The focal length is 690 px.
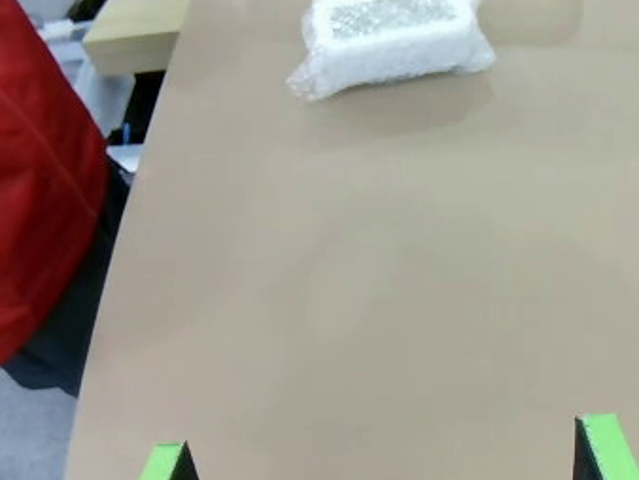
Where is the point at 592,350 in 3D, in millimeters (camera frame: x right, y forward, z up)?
(202, 477, -82)

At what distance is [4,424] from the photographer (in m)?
1.568

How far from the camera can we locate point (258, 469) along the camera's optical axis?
486 mm

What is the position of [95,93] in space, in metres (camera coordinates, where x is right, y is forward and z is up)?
(-0.611, 1.775, 0.396)

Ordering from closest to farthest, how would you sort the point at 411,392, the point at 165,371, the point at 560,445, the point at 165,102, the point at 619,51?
the point at 560,445, the point at 411,392, the point at 165,371, the point at 619,51, the point at 165,102

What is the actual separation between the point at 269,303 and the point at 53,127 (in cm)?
32.6

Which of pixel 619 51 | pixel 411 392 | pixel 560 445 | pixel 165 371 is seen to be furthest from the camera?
pixel 619 51

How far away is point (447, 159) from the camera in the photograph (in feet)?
1.867

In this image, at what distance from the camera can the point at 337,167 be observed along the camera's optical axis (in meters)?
0.586

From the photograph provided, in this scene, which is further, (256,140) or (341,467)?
(256,140)

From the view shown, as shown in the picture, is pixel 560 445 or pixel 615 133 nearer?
pixel 560 445

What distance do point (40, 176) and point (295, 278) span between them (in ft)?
0.995

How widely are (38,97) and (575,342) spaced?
1.824ft

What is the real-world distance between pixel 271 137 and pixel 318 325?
18.6cm

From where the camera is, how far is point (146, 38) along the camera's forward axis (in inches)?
65.29

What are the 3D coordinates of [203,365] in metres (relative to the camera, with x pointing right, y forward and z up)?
(-0.092, 0.531, -0.098)

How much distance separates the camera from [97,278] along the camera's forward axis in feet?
2.682

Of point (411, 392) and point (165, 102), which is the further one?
point (165, 102)

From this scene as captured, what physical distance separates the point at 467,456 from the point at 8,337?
0.507m

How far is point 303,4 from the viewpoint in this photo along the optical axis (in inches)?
26.76

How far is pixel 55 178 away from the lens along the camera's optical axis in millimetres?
682

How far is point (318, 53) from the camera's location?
0.579 meters

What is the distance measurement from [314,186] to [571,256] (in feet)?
0.723
